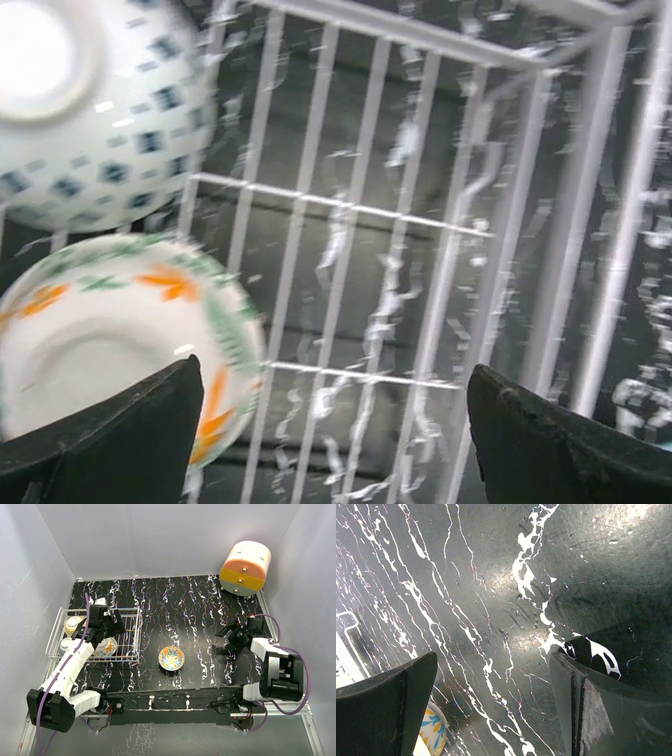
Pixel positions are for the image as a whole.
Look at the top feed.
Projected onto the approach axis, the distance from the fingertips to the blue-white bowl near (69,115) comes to 76 millimeters.
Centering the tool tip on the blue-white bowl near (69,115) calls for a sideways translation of 91 millimeters to the left.
